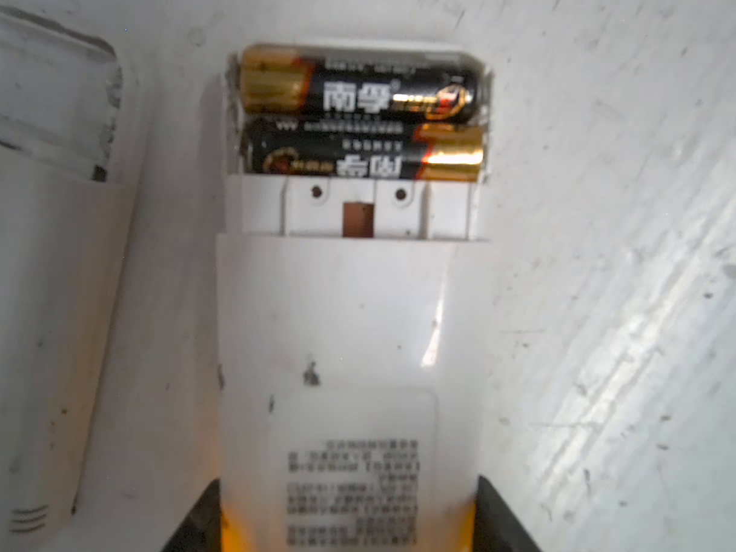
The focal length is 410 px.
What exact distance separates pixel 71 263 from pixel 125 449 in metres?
0.055

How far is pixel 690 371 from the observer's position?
9.0 cm

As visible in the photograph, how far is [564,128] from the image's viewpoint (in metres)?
0.084

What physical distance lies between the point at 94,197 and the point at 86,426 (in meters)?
0.062

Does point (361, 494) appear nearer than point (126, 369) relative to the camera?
Yes

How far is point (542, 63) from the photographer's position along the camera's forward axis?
83mm

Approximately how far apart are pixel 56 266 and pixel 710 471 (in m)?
0.149

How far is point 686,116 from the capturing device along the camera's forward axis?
81 millimetres

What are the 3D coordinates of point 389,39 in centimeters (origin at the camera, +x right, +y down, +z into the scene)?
(0.4, -4.7, 8.6)

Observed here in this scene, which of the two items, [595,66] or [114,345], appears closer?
[595,66]

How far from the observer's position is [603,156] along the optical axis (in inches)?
3.32

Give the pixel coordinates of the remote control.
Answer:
(332, 318)

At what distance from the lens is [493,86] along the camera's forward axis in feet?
0.278

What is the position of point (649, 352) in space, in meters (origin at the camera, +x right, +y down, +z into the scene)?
(0.059, 0.015, 0.090)

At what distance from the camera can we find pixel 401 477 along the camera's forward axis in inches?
3.21

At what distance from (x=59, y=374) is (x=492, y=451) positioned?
105 millimetres

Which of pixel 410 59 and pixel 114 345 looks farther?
pixel 114 345

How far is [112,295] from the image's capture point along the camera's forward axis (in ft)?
0.334
